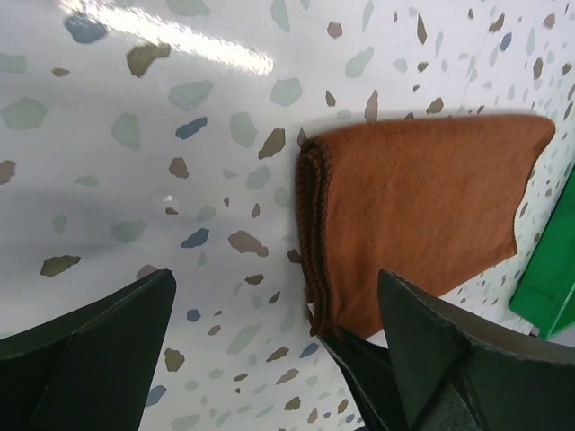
Query: closer one? the spot at <225, 306> / the spot at <104, 268>
Result: spot at <104, 268>
Query: quick check: the spot at <478, 200> or the spot at <317, 230> closer to cam?
Result: spot at <317, 230>
Query: What depth does the camera see the spot at <321, 162> at? Give it in centimetres. Round it.
Result: 20
Query: How far does the camera sit from the spot at <275, 116>? Give it in centimetres. Round it.
Result: 18
Query: dist the spot at <321, 162> to the spot at <72, 75>? Give it in centimetres. Round it.
Result: 12
